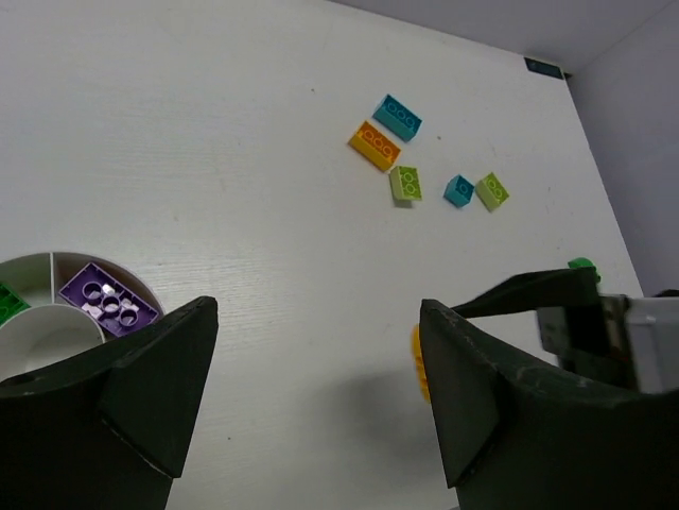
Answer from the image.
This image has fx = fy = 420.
Against the purple brick at pixel column 121, row 312, in depth from the camera, the green brick at pixel column 404, row 180 is farther.
Pushing the yellow lego at pixel column 373, row 146 to the purple brick at pixel column 121, row 312 moves it, in depth from the camera, closer
If the robot picked up the purple brick at pixel column 121, row 312, it would carry it to the green brick at pixel column 404, row 180 by moving it to the right in the frame.
The vertical direction in the picture that takes the yellow lego at pixel column 373, row 146 to the purple brick at pixel column 121, row 312 is down.
Which way the purple brick at pixel column 121, row 312 moves to reach the yellow lego at pixel column 373, row 146, left or right in the image: right.
